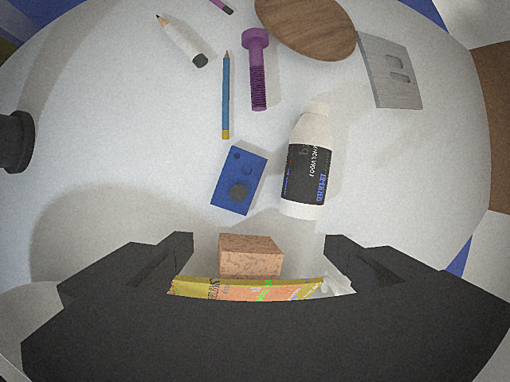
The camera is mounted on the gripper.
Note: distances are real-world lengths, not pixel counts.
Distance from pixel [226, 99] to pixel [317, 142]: 101 mm
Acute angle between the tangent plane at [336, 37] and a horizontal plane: 0°
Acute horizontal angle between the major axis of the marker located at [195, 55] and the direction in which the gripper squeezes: 49°
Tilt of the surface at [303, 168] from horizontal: 38°
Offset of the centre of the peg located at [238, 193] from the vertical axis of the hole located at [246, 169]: 24 mm
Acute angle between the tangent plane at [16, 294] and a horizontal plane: 81°
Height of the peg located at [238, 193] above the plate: 6 mm
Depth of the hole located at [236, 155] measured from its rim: 4 mm
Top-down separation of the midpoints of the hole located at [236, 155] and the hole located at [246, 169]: 17 mm
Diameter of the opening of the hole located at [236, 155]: 7 mm
